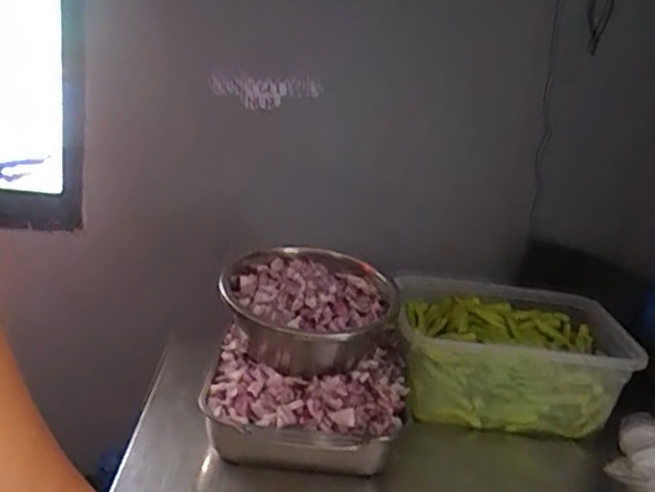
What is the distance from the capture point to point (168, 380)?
1.032m

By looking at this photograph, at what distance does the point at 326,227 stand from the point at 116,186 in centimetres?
52.1

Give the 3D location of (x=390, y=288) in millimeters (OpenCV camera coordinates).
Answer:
(93, 63, 996)

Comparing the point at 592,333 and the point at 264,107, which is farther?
the point at 264,107

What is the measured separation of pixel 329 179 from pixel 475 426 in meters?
0.800

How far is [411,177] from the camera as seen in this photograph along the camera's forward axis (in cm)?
147.5

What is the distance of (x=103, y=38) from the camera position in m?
1.210

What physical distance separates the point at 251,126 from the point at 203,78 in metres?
0.120

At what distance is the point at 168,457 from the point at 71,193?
0.627 m

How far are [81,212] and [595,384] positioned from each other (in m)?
0.961

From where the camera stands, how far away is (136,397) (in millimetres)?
1336

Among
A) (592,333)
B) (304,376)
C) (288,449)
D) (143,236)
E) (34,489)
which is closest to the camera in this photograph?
(34,489)

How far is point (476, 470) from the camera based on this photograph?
94.6 cm

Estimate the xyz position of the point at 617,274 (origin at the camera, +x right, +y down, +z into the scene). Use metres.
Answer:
(0.497, 0.048, 1.155)

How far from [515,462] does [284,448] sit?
357 mm

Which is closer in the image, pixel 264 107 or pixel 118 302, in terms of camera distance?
pixel 264 107

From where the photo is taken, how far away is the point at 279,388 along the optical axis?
87.1cm

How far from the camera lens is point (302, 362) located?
884mm

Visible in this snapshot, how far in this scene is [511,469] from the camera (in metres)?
0.949

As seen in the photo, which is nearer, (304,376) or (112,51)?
(304,376)

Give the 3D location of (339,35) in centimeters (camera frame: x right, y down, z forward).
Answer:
(2.0, -35.8, 114.7)

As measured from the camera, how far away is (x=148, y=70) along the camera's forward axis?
1237 millimetres

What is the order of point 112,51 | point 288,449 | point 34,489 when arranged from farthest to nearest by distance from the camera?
1. point 112,51
2. point 288,449
3. point 34,489
